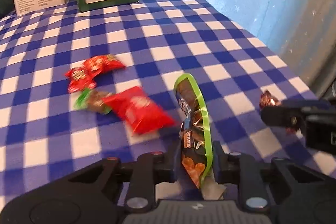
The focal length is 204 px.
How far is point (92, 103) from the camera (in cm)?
17.8
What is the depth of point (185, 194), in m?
0.148
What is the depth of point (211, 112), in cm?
21.1
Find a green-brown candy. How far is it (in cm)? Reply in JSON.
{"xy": [93, 101], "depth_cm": 17.9}
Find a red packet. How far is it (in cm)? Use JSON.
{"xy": [137, 110], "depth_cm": 16.4}
